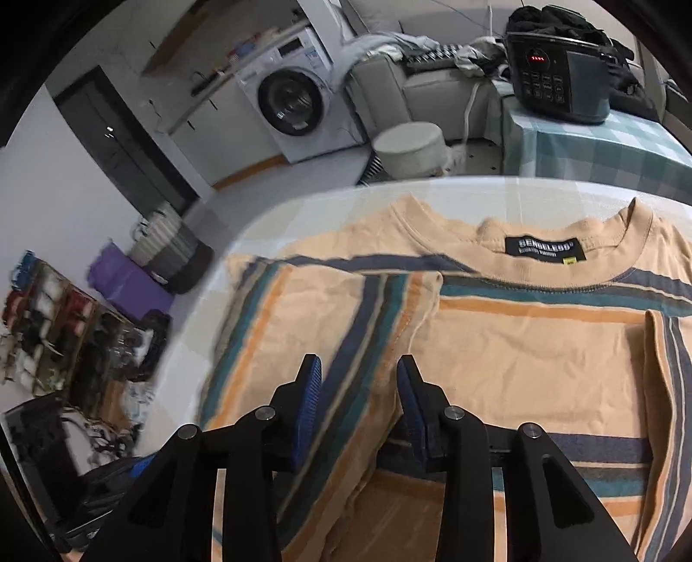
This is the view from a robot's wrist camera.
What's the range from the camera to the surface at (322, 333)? Its depth is about 7.0 inches.
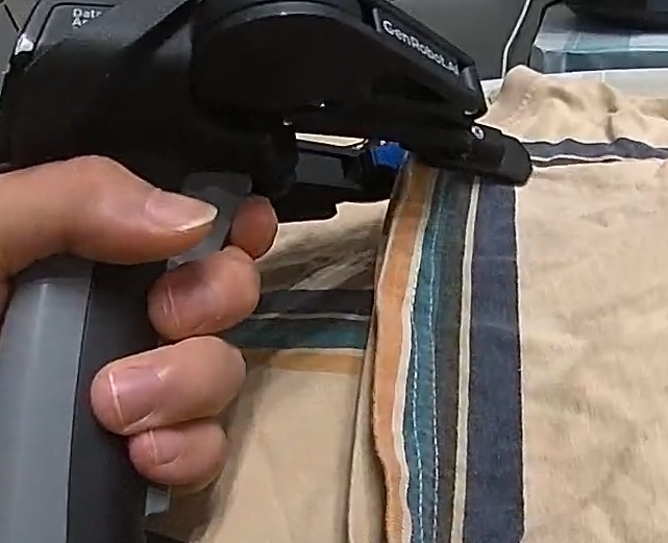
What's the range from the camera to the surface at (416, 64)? Its depth is about 6.7 inches.
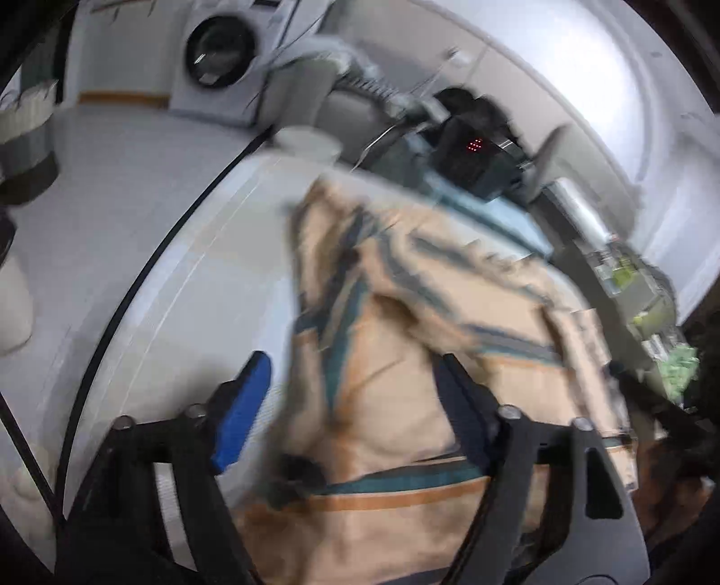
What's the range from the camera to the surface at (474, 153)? Its depth is about 33.8 inches.
